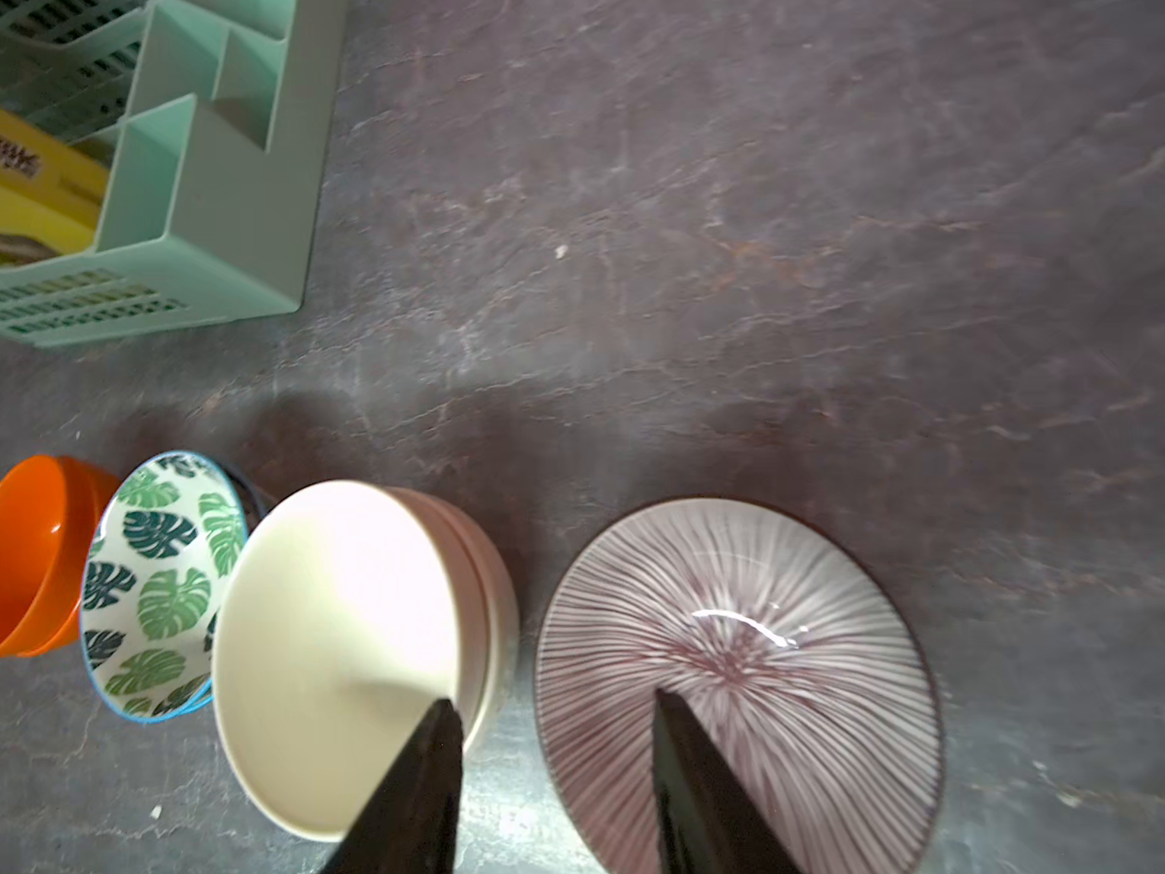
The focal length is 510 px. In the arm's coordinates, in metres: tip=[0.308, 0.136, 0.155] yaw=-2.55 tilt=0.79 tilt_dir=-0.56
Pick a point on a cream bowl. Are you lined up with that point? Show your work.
Cream bowl: pixel (352, 621)
Going straight down, the gripper lands at: (662, 648)
Error right in the image: about -0.135 m
Error up in the image: about 0.005 m
Image right, in the arm's axes = (cos(yaw), sin(yaw)) = (cos(-2.55), sin(-2.55)) = (-0.830, -0.558)
Image up, in the arm's axes = (-sin(yaw), cos(yaw)) = (0.558, -0.830)
Move = error right * image right + error up * image up = -0.135 * (-0.830, -0.558) + 0.005 * (0.558, -0.830) = (0.115, 0.071) m
Goal = tip + move = (0.308, 0.136) + (0.115, 0.071) = (0.423, 0.207) m
Length of the move = sqrt(0.115^2 + 0.071^2) = 0.135 m
Lined up (within 0.02 m)? 0.135 >= 0.02, so no
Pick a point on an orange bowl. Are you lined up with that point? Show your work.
Orange bowl: pixel (21, 564)
Going straight down, the gripper lands at: (662, 648)
Error right in the image: about -0.412 m
Error up in the image: about 0.027 m
Image right, in the arm's axes = (cos(yaw), sin(yaw)) = (cos(-2.55), sin(-2.55)) = (-0.830, -0.558)
Image up, in the arm's axes = (-sin(yaw), cos(yaw)) = (0.558, -0.830)
Move = error right * image right + error up * image up = -0.412 * (-0.830, -0.558) + 0.027 * (0.558, -0.830) = (0.357, 0.207) m
Goal = tip + move = (0.308, 0.136) + (0.357, 0.207) = (0.665, 0.343) m
Length of the move = sqrt(0.357^2 + 0.207^2) = 0.413 m
Lined up (within 0.02 m)? 0.413 >= 0.02, so no
